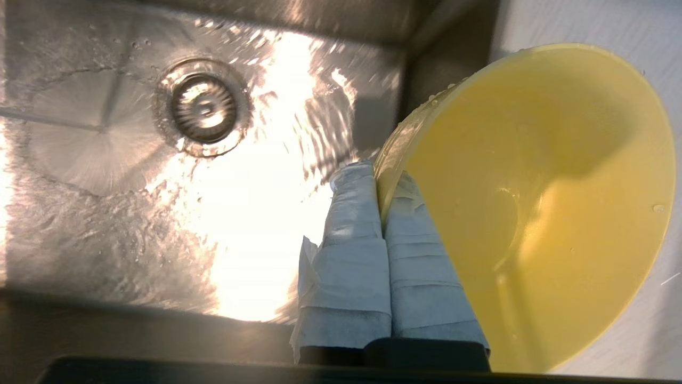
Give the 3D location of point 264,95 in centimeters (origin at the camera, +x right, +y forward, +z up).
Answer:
(-10.3, 44.5, 12.7)

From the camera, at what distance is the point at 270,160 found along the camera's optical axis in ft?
1.483

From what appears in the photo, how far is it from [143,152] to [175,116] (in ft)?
0.204

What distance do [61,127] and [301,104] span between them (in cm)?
30.5

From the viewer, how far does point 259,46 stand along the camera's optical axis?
440mm

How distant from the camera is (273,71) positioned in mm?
444

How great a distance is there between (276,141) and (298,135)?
29mm

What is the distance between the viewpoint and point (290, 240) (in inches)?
18.11

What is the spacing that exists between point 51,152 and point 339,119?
369 millimetres

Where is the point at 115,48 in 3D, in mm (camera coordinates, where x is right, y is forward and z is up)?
(-285, 425, 182)

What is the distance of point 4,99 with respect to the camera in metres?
0.419

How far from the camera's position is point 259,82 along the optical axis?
44.3 cm

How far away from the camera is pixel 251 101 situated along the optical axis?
0.444m

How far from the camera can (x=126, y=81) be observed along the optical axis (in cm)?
42.9
